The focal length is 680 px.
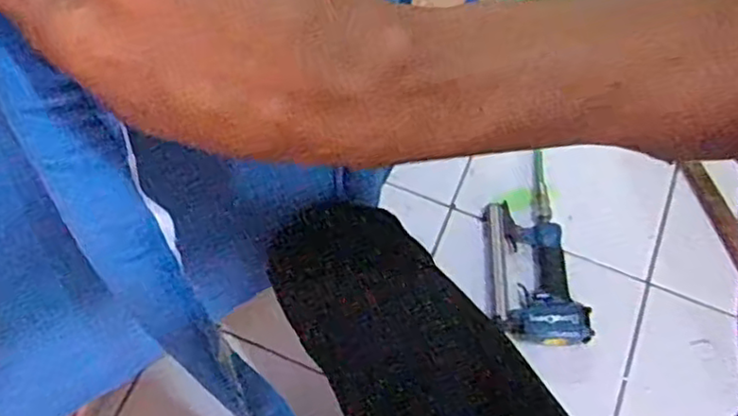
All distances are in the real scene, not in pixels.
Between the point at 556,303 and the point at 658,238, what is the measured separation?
16.6cm

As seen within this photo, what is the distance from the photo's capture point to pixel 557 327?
2.842 feet

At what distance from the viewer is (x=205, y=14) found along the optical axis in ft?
0.636

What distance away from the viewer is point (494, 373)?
59.4cm

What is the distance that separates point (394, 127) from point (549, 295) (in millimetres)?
738

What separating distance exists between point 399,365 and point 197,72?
1.510 ft

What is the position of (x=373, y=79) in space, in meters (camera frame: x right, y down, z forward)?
(0.002, -0.041, 0.218)

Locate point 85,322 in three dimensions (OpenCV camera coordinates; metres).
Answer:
(-0.126, 0.051, 0.302)

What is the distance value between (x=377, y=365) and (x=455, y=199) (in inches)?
16.16

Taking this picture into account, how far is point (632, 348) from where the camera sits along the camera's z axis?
3.005ft

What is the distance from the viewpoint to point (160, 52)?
19.5 cm

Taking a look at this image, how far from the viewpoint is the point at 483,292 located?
928 mm

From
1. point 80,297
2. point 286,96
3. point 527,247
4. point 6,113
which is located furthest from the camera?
point 527,247

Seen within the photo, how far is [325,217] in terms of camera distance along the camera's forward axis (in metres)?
0.628

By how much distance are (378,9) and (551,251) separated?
785 millimetres

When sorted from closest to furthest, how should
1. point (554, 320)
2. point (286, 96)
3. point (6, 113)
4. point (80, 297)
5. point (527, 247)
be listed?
point (286, 96), point (6, 113), point (80, 297), point (554, 320), point (527, 247)

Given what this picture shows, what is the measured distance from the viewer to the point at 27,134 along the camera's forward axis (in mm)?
246

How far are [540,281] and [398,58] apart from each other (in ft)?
2.475

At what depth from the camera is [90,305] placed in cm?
29.8

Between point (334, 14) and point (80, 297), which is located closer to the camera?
point (334, 14)

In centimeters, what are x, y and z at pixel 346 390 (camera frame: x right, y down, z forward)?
(-2.1, 17.0, 63.4)

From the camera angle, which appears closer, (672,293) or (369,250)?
(369,250)

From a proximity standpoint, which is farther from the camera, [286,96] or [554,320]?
[554,320]
